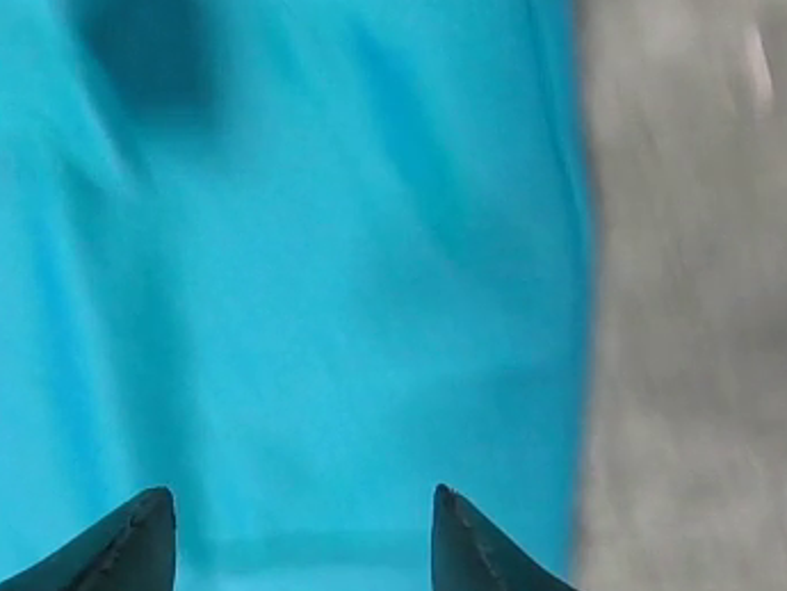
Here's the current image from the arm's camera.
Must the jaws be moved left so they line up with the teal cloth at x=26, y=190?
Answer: yes
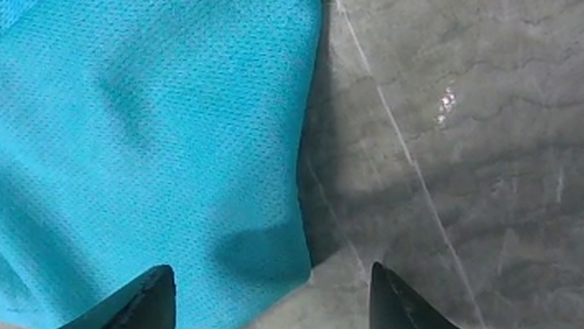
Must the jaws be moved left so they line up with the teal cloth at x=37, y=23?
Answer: yes
